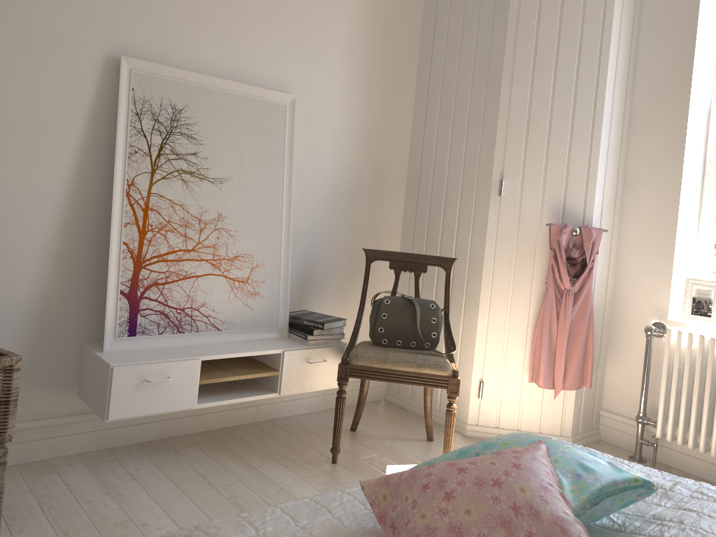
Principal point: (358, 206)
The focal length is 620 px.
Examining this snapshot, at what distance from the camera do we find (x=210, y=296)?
2.68 metres

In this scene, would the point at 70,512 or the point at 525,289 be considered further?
the point at 525,289

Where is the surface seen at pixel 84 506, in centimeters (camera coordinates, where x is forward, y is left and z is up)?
(209, 92, -101)

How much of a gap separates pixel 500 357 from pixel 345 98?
1.55m

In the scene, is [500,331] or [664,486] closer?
[664,486]

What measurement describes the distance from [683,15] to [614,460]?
2.42 m

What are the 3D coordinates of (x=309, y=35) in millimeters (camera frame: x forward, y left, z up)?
(3080, 243, 854)

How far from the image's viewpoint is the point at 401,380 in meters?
2.62

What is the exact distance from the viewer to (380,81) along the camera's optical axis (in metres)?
3.41

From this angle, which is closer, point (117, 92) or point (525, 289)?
point (117, 92)

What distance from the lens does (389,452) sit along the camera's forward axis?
9.22ft

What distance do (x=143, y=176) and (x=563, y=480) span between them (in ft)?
6.36

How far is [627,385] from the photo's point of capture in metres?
3.18

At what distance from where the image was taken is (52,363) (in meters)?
2.40

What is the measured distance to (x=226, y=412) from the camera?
2903mm

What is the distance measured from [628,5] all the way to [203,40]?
2146mm

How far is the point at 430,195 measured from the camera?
3.45 meters

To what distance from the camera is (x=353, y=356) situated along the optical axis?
2.65m

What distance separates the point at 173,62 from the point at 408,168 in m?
1.49

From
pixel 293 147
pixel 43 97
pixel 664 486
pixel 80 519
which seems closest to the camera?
pixel 664 486

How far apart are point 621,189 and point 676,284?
545mm

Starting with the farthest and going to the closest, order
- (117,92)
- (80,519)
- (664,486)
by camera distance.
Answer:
(117,92) → (80,519) → (664,486)

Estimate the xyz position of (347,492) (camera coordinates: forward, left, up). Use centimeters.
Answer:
(130, 2, -60)
